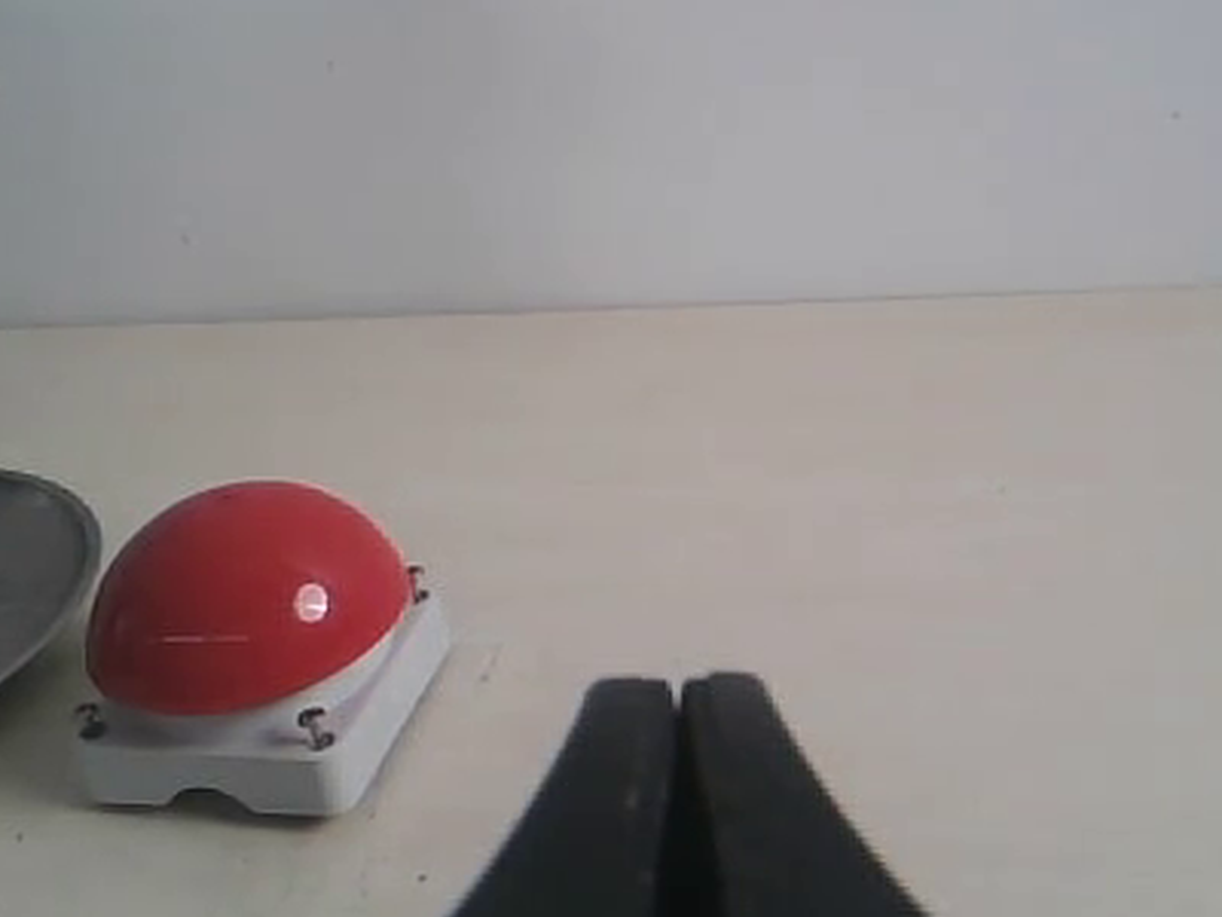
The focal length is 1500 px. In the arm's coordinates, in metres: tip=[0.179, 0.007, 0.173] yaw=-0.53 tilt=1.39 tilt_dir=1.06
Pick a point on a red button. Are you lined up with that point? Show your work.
Red button: pixel (248, 600)
Where the gripper would land, going straight down: below the picture
Error right in the picture ≈ -0.126 m
Error up in the picture ≈ 0.231 m
Picture right, in the arm's axes = (cos(yaw), sin(yaw)) = (cos(-0.53), sin(-0.53)) = (0.863, -0.506)
Picture up, in the arm's axes = (-sin(yaw), cos(yaw)) = (0.506, 0.863)
Move = error right * picture right + error up * picture up = -0.126 * (0.863, -0.506) + 0.231 * (0.506, 0.863) = (0.008, 0.263) m
New position = tip + move = (0.179, 0.007) + (0.008, 0.263) = (0.187, 0.270) m
Distance to move = sqrt(0.008^2 + 0.263^2) = 0.263 m
Lined up (within 0.02 m)? 0.263 >= 0.02, so no
